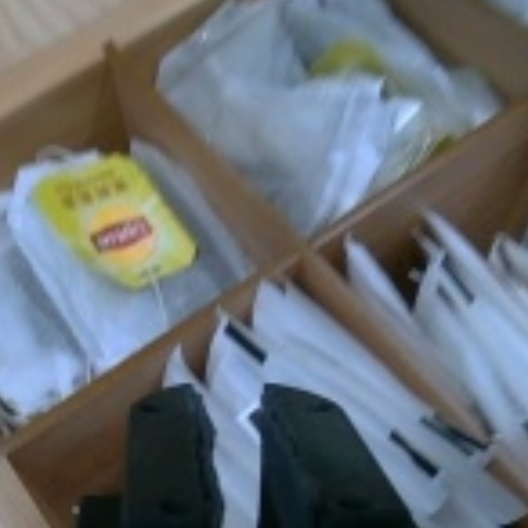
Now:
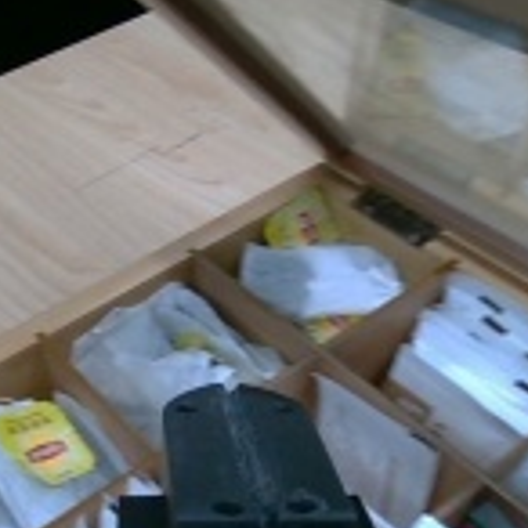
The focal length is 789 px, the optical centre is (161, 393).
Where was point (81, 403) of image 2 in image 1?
[173, 158]
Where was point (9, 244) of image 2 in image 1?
out of view
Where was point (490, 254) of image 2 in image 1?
out of view
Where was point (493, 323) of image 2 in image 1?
out of view
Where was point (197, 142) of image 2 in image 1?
out of view
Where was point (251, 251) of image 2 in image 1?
out of view
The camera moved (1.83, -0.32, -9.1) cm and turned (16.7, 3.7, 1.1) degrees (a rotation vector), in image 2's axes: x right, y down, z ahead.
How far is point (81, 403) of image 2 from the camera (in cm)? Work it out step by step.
Same point in image 1: (173, 158)
Lens distortion: small
Without the rotation = (173, 158) rotated by (-16.7, -3.7, -1.1) degrees = (120, 395)
Disparity in x = 120 − 81 = 39 px
Pixels from centre = 120 − 161 = -41 px
Depth = (focal length × move right − pixels from centre × move ahead) / disparity = (789 × 1.83 − (-41) × (-9.1)) / 39 = (1443.87 − 373.1) / 39 = 1070.77 / 39 = 27.5 cm
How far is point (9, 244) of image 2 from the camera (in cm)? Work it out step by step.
Same point in image 1: out of view, so can't triangulate
Estimated depth ≈ 43.4 cm
